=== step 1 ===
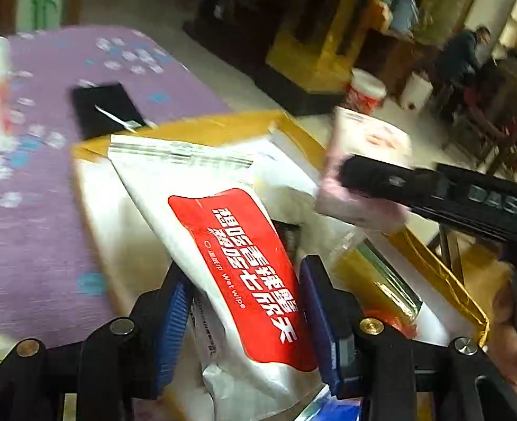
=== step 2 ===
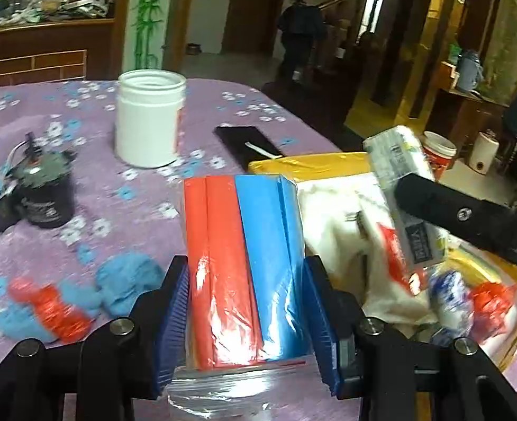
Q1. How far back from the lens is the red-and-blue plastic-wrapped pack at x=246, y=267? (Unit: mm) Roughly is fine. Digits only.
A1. 116

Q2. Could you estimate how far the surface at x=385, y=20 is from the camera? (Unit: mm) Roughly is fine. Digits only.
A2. 1811

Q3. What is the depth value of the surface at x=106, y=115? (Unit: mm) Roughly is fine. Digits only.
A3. 474

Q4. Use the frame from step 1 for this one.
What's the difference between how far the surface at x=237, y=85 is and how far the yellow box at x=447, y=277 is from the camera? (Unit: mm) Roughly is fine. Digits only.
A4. 1992

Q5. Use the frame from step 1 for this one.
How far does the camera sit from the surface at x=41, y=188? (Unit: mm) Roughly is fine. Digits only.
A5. 242

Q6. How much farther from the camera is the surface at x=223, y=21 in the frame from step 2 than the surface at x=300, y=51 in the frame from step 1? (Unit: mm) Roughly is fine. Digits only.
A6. 2331

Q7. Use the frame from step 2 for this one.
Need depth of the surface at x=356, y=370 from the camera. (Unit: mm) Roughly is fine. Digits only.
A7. 70

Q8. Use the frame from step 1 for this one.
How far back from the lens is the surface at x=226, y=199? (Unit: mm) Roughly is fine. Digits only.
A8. 131

